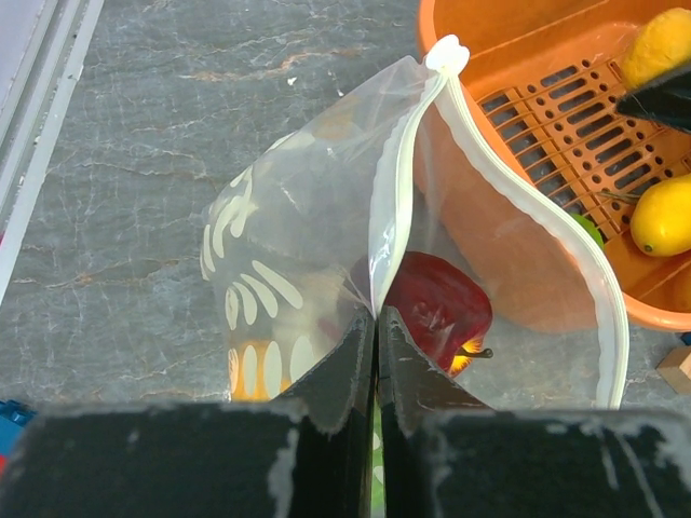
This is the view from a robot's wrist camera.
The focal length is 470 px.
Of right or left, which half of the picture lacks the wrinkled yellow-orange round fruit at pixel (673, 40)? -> Left.
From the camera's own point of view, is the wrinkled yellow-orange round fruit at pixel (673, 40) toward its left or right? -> Right.
